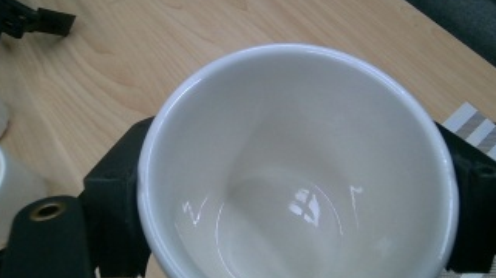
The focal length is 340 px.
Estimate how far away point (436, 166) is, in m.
0.073
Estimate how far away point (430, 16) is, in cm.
138.1
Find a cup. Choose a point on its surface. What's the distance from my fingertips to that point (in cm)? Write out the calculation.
Where the fingertips would meet: at (281, 130), depth ≈ 11.2 cm
Cup: at (298, 173), depth ≈ 10.8 cm
Forward = object depth − fingertip depth = 10.8 − 11.2 = -0.4 cm
Right of the fingertips ≈ 0.5 cm
Down from the fingertips ≈ 1.4 cm
Straight-line distance = √(forward² + right² + down²) = √((-0.4)² + 0.5² + 1.4²) = 1.5 cm
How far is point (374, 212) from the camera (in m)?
0.088
